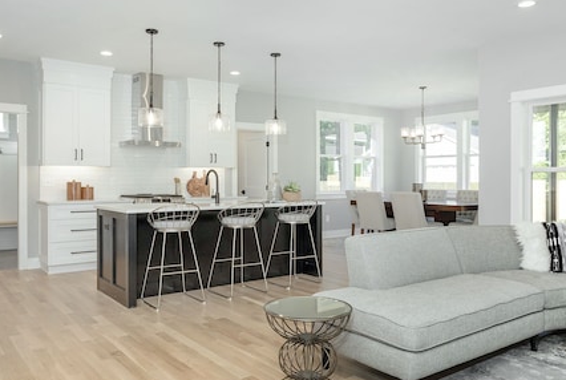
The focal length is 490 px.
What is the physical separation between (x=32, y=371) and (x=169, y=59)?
13.9 ft

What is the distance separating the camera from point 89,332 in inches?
141

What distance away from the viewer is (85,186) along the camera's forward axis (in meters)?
6.50

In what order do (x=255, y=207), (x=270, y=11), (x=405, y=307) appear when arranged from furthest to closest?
(x=255, y=207)
(x=270, y=11)
(x=405, y=307)

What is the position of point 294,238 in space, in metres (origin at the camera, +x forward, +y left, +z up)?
(5.72, -0.13, -0.57)

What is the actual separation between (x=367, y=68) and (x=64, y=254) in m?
4.69

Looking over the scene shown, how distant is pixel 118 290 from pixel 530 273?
3.51m

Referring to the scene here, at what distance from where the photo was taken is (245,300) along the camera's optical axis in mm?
4610

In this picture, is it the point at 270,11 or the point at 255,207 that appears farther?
the point at 255,207

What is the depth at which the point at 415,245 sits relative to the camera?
11.2 ft

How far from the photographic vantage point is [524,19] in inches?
189

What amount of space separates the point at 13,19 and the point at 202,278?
3115 mm

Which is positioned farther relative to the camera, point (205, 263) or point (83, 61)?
point (83, 61)

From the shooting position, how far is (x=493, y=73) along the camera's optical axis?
5.69 m

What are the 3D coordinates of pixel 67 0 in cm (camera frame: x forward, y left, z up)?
(406, 184, 162)

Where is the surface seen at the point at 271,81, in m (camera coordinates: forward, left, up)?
(7.61, 0.19, 1.69)

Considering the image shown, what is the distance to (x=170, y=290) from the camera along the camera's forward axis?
4.83 metres

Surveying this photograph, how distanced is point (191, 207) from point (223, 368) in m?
1.96

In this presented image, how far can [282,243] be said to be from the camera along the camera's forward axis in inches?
229

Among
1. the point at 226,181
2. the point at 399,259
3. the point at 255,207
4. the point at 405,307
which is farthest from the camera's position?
the point at 226,181

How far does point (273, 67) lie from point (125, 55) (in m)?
1.95

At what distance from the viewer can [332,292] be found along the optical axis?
3.04 metres

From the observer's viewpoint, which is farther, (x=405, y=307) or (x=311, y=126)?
(x=311, y=126)
